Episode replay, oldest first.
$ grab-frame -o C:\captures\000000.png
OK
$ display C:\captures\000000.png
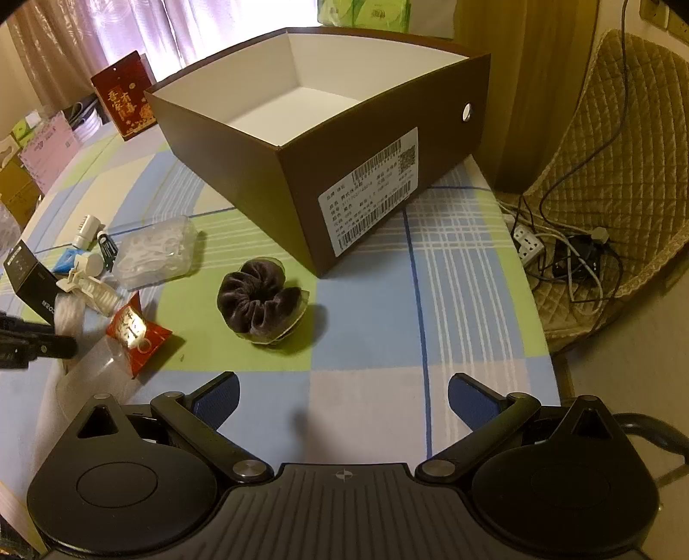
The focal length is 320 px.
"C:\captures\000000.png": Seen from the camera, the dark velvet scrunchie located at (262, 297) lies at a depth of 20.9 centimeters.
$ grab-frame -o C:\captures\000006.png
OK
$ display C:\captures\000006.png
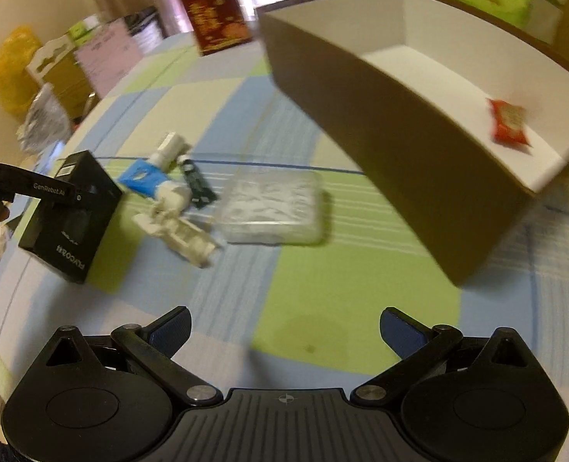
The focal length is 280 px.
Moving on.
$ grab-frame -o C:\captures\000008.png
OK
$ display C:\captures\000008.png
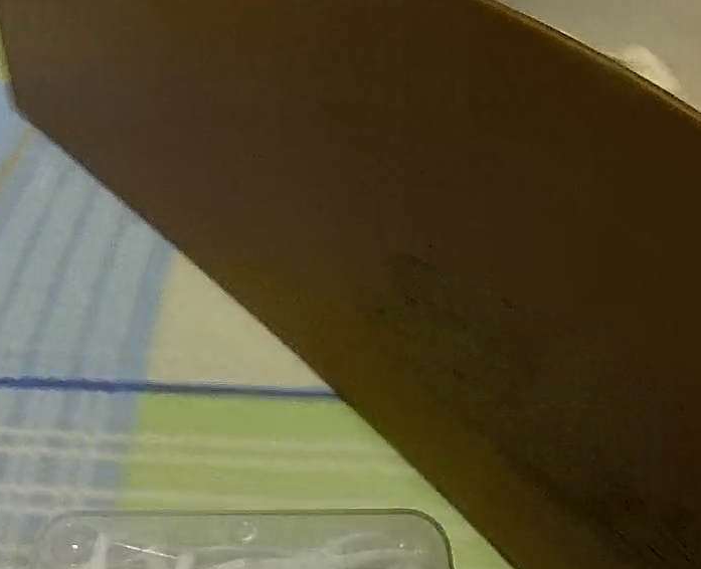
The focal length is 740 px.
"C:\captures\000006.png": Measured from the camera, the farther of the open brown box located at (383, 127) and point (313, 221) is point (313, 221).
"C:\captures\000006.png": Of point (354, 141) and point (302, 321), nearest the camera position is point (302, 321).
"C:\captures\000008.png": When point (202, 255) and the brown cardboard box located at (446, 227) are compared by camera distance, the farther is point (202, 255).
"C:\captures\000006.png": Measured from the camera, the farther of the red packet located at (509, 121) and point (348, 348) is the red packet located at (509, 121).
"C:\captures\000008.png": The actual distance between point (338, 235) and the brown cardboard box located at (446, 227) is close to 3.3 centimeters.
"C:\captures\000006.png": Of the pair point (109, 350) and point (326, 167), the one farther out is point (326, 167).
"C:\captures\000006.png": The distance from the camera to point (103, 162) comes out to 35.4 centimeters.
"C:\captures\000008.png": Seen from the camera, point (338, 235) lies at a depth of 16.4 centimeters.
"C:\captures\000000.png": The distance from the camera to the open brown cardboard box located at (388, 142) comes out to 19.9 centimeters.
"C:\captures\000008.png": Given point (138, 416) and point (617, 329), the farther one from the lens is point (138, 416).
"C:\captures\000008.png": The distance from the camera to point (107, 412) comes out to 18.4 centimeters.
